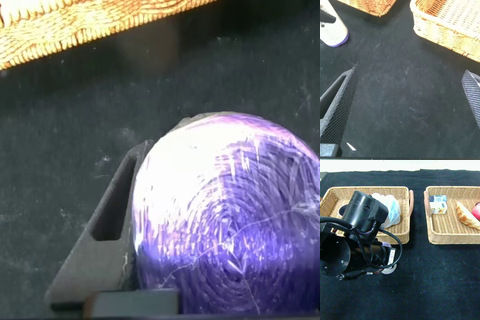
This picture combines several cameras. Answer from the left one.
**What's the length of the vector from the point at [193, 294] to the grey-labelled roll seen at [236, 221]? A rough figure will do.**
2 cm.

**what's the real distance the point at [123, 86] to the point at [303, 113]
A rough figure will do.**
11 cm.

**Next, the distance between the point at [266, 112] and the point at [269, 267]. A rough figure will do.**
12 cm.

